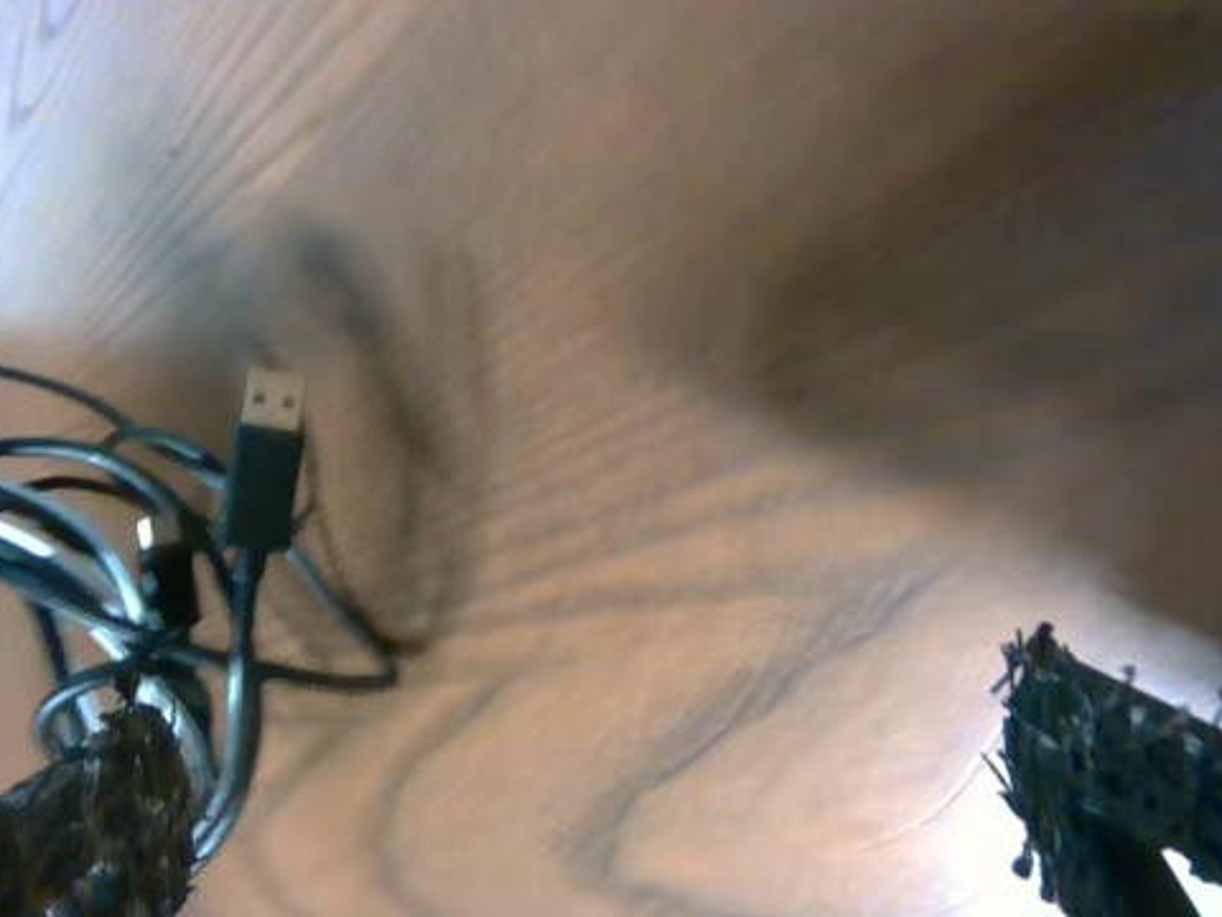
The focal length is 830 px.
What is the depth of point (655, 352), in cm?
17.3
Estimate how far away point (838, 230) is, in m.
0.144
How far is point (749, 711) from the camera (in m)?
0.160
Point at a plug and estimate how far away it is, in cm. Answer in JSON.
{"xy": [263, 472], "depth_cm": 17.4}
